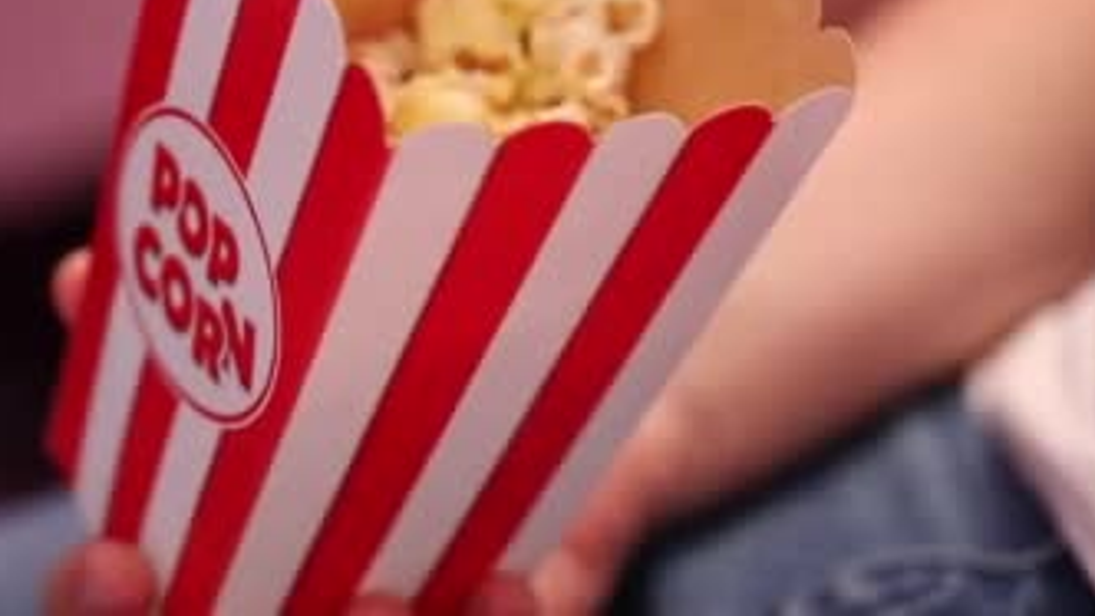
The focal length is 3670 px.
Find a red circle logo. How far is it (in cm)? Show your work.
Position in the image: (196, 268)
Edges: (156, 110), (239, 423)
Span in the image = √((239 − 156)² + (423 − 110)²) = 324 px
True span ≈ 5.3 cm
Depth = focal length × true span / span in the image = 3670 × 5.3 / 324 = 60.0 cm
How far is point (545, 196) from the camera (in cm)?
57.1
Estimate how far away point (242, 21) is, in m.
0.574
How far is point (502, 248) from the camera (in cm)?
57.7
